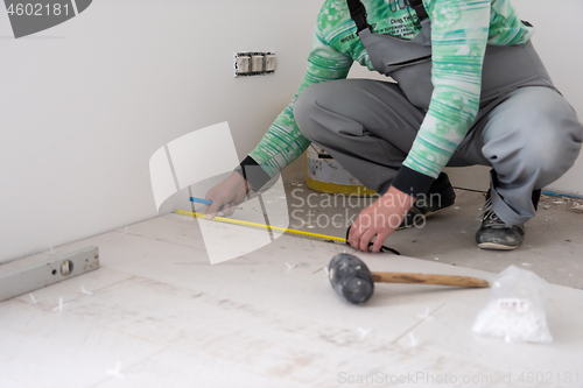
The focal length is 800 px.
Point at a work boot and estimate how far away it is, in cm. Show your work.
Location: (430, 202)
Endpoints: (398, 230), (450, 184)
Size in pixels = √((450 − 398)² + (230 − 184)²) = 69 px
Actual size ≈ 18.6 cm
Depth = focal length × actual size ÷ size in pixels = 800 × 18.6 ÷ 69 = 215.7 cm
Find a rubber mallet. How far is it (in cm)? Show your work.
Location: (364, 280)
Endpoints: (329, 276), (489, 284)
Size in pixels = √((489 − 329)² + (284 − 276)²) = 160 px
Actual size ≈ 31.7 cm
Depth = focal length × actual size ÷ size in pixels = 800 × 31.7 ÷ 160 = 158.5 cm
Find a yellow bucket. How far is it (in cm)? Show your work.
Location: (331, 175)
Endpoints: (306, 159), (367, 196)
Size in pixels = √((367 − 306)² + (196 − 159)²) = 71 px
Actual size ≈ 21.9 cm
Depth = focal length × actual size ÷ size in pixels = 800 × 21.9 ÷ 71 = 246.8 cm
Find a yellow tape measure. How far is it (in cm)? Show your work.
Location: (260, 226)
Endpoints: (174, 211), (345, 240)
Size in pixels = √((345 − 174)² + (240 − 211)²) = 173 px
Actual size ≈ 45.8 cm
Depth = focal length × actual size ÷ size in pixels = 800 × 45.8 ÷ 173 = 211.8 cm
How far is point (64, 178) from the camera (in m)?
1.90
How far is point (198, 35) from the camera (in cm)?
217.8
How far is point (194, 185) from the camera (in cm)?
224.5
